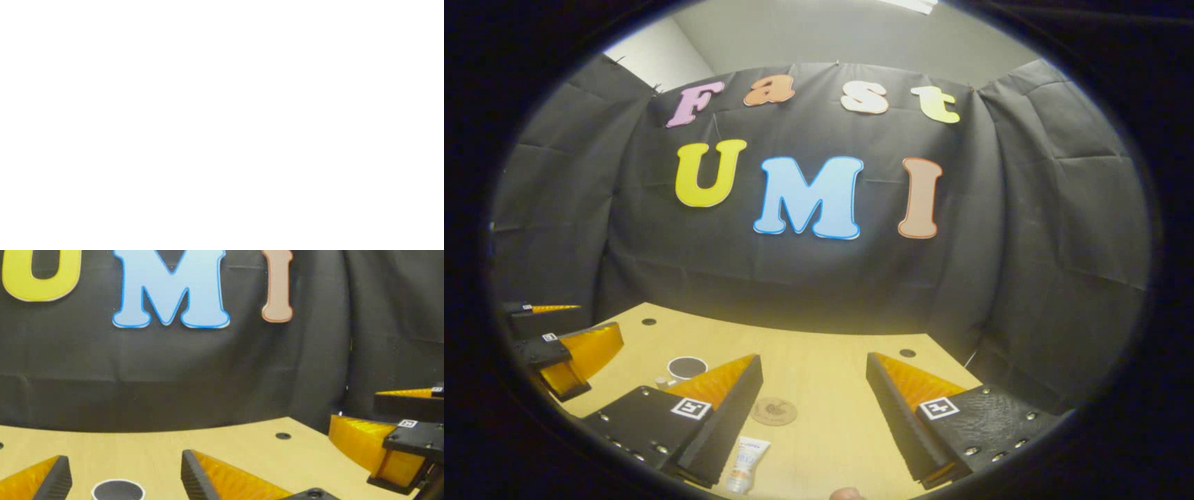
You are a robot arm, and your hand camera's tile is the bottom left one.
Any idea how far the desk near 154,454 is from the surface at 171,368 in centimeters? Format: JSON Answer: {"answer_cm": 28.3}
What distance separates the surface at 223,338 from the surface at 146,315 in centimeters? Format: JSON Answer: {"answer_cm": 25.0}
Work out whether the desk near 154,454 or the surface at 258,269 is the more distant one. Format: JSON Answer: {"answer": "surface at 258,269"}
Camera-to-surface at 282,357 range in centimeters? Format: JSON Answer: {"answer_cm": 84.6}
